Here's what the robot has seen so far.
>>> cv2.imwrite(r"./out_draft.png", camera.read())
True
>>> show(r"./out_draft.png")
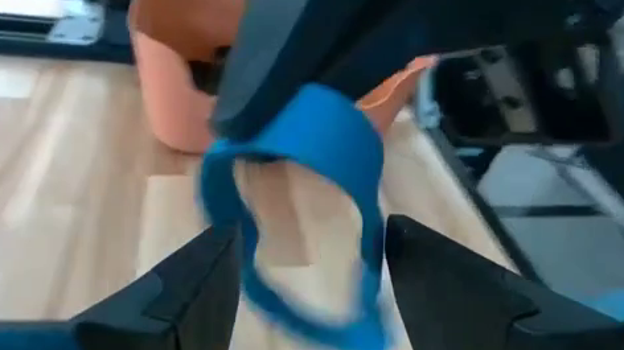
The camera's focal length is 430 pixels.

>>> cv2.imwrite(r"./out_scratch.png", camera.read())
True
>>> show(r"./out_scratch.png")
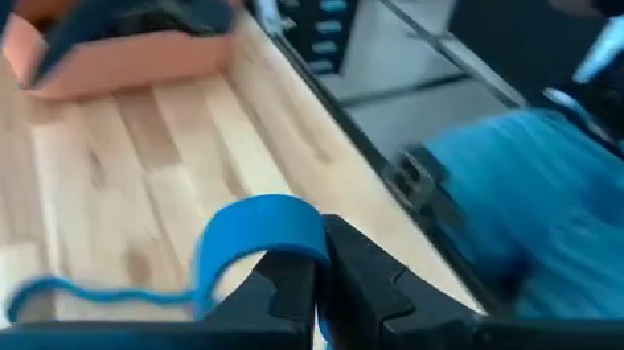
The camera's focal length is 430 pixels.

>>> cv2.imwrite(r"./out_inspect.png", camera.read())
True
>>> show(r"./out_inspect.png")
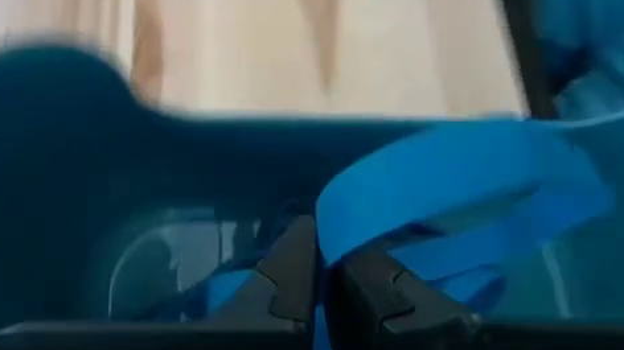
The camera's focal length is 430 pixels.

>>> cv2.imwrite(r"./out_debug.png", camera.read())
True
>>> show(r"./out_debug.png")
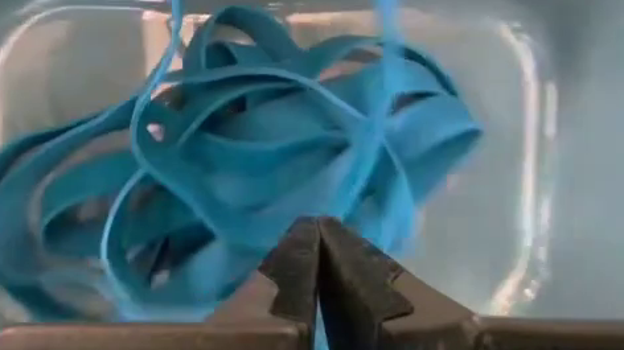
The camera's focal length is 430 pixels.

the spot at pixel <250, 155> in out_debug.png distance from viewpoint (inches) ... 6.2
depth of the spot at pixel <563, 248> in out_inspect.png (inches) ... 8.9
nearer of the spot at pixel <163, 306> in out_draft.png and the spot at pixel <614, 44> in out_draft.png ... spot at pixel <163, 306> in out_draft.png
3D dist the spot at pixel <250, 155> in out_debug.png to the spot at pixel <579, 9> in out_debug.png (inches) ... 5.4
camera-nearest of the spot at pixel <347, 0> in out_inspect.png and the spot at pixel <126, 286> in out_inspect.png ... spot at pixel <126, 286> in out_inspect.png
